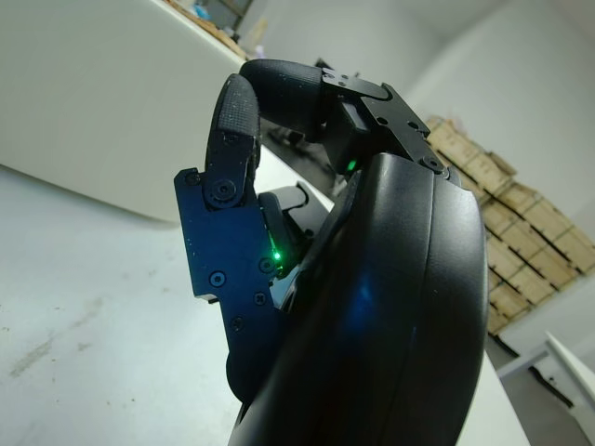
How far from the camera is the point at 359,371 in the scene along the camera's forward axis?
0.050 metres

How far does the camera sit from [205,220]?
0.074 metres

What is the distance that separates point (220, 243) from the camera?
0.073 metres

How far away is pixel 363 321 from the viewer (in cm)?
5.2

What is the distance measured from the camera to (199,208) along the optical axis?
7.5cm
